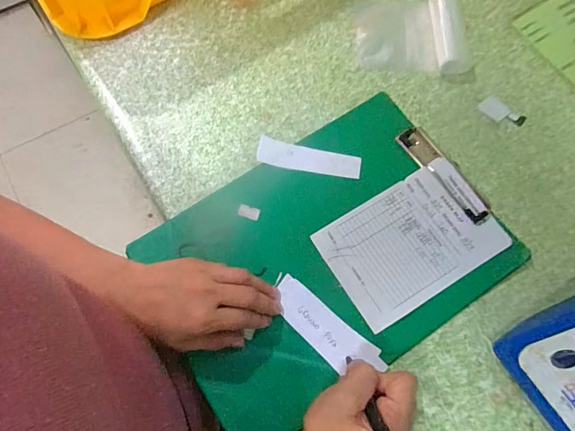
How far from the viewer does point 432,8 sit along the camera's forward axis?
47.8 cm

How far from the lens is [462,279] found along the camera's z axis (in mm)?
399

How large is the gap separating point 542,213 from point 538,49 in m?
0.21

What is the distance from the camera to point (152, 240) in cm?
37.9

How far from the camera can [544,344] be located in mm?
343

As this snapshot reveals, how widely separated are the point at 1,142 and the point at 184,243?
125.2 cm

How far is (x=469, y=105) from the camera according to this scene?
1.531 ft

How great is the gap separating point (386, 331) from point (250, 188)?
18.7 cm

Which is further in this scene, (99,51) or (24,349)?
(99,51)

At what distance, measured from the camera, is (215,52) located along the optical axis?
463 mm

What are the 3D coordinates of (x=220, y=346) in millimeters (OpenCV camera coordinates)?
(-60, 115, 347)

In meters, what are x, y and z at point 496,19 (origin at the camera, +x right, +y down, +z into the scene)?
(0.253, -0.240, 0.513)

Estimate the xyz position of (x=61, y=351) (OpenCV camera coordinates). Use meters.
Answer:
(-0.110, 0.066, 0.184)

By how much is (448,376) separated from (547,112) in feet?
1.02

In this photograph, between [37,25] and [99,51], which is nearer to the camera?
[99,51]

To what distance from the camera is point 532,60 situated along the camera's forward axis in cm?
49.6

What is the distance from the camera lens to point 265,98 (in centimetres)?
44.8

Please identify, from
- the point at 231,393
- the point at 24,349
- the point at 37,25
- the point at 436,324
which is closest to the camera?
the point at 24,349

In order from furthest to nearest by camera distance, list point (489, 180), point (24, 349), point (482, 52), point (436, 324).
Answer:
point (482, 52) > point (489, 180) > point (436, 324) > point (24, 349)

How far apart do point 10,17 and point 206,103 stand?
1.44m

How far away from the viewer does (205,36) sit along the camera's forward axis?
467 mm

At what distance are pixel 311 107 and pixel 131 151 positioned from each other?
0.20 metres

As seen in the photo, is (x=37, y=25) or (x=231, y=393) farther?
(x=37, y=25)
